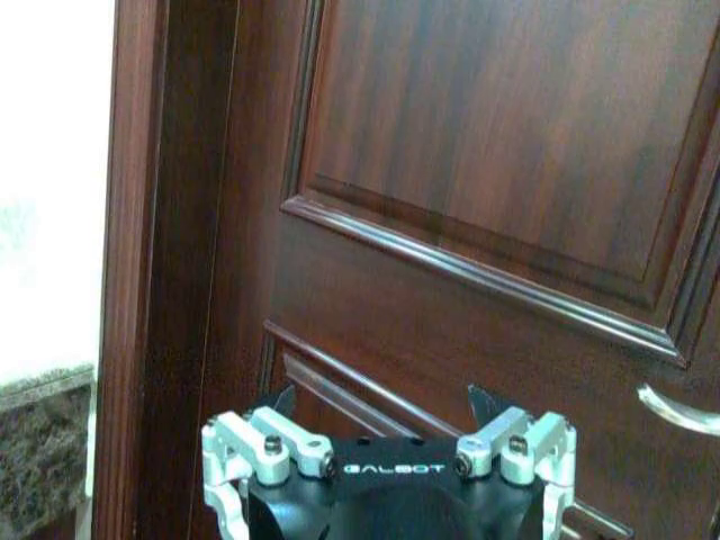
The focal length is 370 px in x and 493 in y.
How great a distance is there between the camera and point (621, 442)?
0.336m

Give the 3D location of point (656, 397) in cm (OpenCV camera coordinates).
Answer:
(22.7, 7.3, 28.6)

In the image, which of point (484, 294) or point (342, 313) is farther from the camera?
point (342, 313)

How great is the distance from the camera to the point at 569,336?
13.81 inches

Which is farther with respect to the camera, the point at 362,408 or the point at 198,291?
the point at 198,291

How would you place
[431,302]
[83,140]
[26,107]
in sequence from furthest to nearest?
1. [26,107]
2. [83,140]
3. [431,302]

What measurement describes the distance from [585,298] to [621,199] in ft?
0.239

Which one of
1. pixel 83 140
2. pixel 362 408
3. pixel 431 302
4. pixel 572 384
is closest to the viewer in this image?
pixel 572 384

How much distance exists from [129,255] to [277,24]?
0.980ft

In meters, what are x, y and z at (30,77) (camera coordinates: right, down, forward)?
(-0.535, -0.235, 0.579)

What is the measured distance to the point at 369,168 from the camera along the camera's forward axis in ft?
1.428

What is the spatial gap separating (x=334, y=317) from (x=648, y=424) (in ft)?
1.085

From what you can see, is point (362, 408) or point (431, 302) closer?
point (431, 302)

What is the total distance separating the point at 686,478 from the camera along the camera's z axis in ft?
1.038

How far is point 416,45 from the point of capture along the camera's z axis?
0.402 metres

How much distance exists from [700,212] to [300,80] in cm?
42.4

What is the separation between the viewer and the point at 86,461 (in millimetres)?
558

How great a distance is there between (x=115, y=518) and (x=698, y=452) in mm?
712

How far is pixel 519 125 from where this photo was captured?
0.361m

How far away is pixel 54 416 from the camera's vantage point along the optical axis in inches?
19.82

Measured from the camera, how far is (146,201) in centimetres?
46.2

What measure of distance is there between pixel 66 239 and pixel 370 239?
1.491 feet

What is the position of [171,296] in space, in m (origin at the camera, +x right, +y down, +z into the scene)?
(-0.275, 0.023, 0.512)
